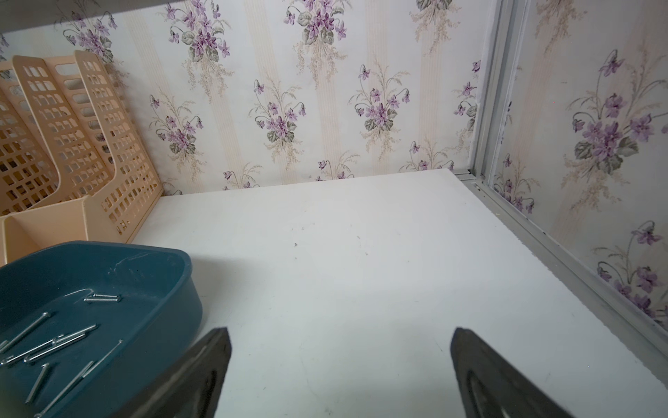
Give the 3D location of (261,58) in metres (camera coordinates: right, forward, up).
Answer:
(-0.148, 0.477, 0.282)

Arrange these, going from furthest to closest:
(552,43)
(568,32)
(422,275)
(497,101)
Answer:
(497,101) → (552,43) → (568,32) → (422,275)

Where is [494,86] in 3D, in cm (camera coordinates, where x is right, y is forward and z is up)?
(31.7, 46.5, 22.4)

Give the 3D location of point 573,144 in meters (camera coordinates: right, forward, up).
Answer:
(0.341, 0.333, 0.084)

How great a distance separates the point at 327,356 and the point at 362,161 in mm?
430

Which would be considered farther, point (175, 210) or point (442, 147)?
point (442, 147)

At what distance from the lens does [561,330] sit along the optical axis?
203 millimetres

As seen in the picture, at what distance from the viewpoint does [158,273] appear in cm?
27.2

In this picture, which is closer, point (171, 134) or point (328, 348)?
point (328, 348)

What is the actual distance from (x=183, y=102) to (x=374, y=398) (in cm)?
60.5

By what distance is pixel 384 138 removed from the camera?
1.777 feet

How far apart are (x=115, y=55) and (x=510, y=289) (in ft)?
2.502

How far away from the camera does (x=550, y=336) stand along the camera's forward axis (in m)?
0.199

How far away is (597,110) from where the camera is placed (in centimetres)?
29.8

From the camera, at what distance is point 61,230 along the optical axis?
0.336 meters

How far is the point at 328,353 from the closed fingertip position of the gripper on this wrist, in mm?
130

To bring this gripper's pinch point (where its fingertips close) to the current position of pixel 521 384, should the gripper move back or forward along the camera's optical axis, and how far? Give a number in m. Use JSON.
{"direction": "back", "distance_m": 0.030}

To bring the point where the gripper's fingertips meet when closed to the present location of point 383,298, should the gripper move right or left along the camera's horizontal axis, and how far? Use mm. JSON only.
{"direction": "right", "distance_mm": 51}

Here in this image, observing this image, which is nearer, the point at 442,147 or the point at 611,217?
the point at 611,217

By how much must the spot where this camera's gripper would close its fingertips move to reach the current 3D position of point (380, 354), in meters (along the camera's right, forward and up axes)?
(0.039, 0.106, -0.066)

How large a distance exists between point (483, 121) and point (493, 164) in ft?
0.299

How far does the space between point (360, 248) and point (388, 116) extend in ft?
1.076

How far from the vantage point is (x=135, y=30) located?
45.9cm

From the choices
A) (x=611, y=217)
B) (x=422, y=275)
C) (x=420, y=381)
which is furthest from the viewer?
(x=611, y=217)

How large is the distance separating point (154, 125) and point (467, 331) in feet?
2.217

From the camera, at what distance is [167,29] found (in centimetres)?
45.8

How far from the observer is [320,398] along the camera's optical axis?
0.587ft
